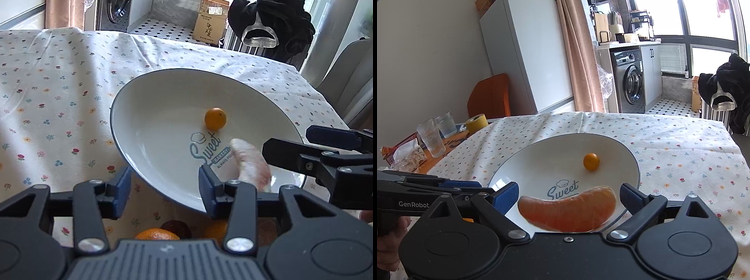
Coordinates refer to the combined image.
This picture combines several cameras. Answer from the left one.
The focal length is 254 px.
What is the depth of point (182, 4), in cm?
264.1
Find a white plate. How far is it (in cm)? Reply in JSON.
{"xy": [134, 128], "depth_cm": 24.6}
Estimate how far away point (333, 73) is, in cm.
107.1
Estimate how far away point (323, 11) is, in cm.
118.5
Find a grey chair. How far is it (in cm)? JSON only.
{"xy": [370, 78], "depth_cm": 83.6}
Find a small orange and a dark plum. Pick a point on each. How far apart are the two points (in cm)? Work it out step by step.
Small orange: pixel (216, 118), depth ≈ 28.2 cm
Dark plum: pixel (177, 227), depth ≈ 17.5 cm
Gap across the image ≈ 9.1 cm
Depth gap = 28.2 − 17.5 = 10.7 cm
Straight-line distance = √(gap across the image² + depth gap²) = √(9.1² + 10.7²) = 14.0 cm
